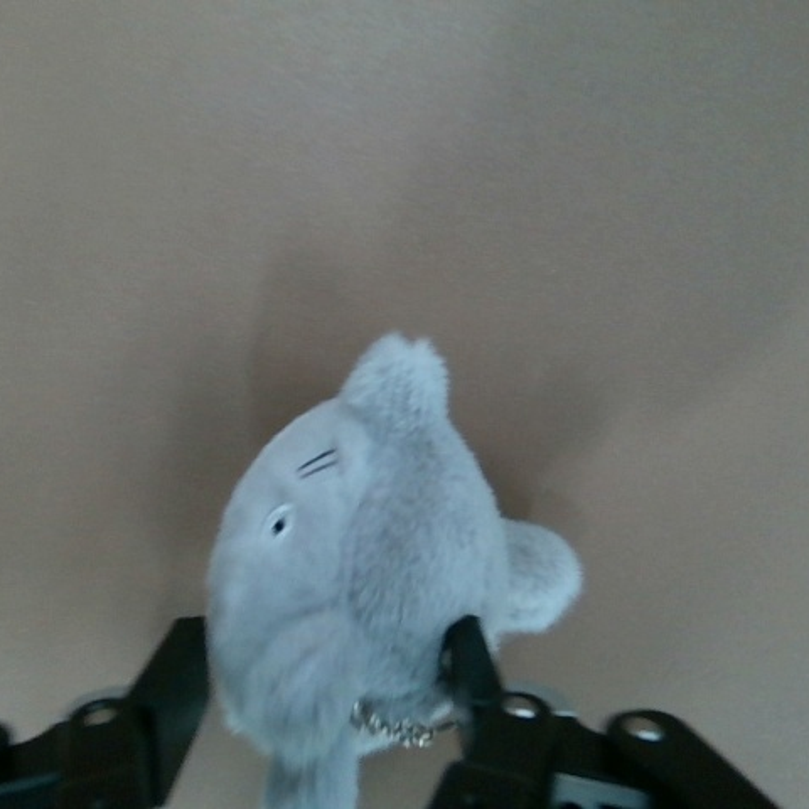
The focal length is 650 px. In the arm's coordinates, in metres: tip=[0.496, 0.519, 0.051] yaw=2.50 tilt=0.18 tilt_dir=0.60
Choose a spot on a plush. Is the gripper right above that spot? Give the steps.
Plush: at (363, 538)
Where the gripper would land: (326, 644)
Offset right in the picture ≈ 0.010 m
Offset up in the picture ≈ 0.038 m
Picture right, in the arm's axes = (cos(yaw), sin(yaw)) = (cos(2.50), sin(2.50)) = (-0.801, 0.598)
Picture up, in the arm's axes = (-sin(yaw), cos(yaw)) = (-0.598, -0.801)
Move = offset right × picture right + offset up × picture up = 0.010 × (-0.801, 0.598) + 0.038 × (-0.598, -0.801) = (-0.031, -0.024) m
Goal = tip + move = (0.496, 0.519) + (-0.031, -0.024) = (0.465, 0.495) m
Length of the move = √((-0.031)² + (-0.024)²) = 0.039 m
Lined up (within 0.02 m)? 0.039 ≥ 0.02, so no
